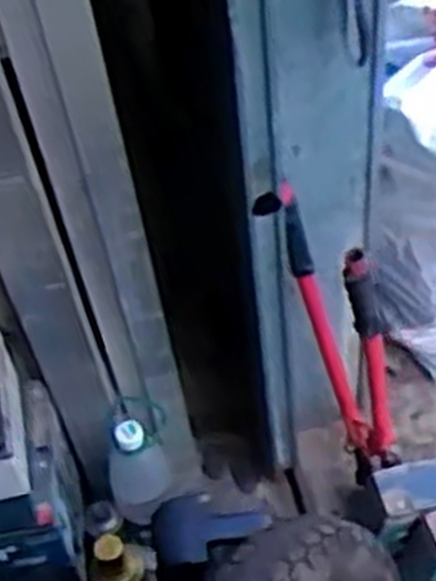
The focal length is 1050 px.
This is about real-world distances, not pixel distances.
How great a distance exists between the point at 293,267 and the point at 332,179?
11.6 centimetres

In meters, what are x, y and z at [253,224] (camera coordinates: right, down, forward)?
(0.037, -0.066, 1.101)

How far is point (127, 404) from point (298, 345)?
0.942ft

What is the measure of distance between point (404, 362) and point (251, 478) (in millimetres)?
347

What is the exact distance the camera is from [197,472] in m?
1.52

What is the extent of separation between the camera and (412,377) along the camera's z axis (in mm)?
1745

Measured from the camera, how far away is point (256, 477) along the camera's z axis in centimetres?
154.9

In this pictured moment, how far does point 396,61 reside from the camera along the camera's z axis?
1416 mm

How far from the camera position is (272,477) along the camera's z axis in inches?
62.00

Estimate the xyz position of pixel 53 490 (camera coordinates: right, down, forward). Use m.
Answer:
(-0.184, 0.224, 1.167)

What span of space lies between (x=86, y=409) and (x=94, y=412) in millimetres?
12

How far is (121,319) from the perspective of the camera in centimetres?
119.3

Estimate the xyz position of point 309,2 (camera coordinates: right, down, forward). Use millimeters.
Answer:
(85, -259, 996)

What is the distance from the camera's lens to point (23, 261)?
106.3cm

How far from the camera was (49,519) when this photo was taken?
1.14 meters

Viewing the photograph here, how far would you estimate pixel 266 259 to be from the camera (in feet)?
3.86
